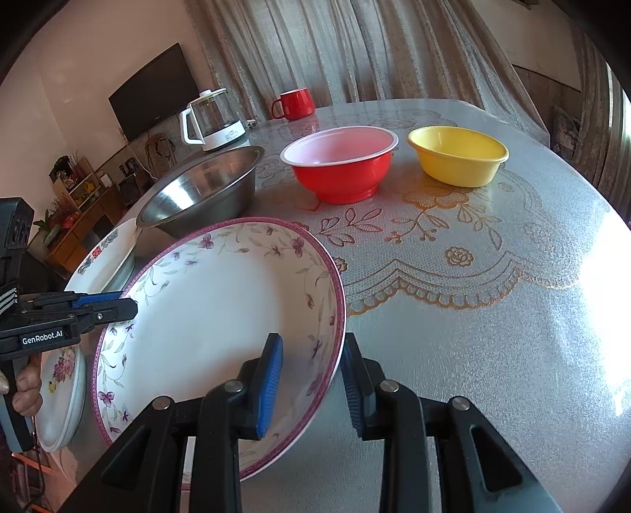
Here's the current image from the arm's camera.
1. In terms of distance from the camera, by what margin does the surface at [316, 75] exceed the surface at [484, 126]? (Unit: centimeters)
93.8
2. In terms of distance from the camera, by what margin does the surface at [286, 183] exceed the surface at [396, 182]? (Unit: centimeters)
5.6
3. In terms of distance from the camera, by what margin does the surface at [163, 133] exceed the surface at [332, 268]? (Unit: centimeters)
153.5
